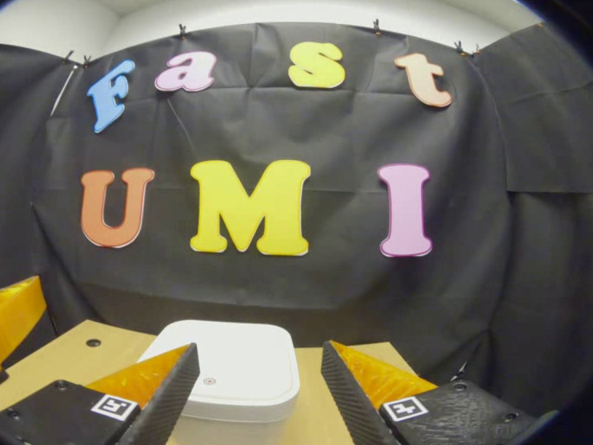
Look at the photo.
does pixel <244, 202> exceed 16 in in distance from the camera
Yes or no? yes
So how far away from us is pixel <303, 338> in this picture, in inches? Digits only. 28.4
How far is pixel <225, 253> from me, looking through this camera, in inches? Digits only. 27.7
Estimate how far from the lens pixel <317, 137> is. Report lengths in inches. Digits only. 28.5
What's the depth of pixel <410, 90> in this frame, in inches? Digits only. 27.7
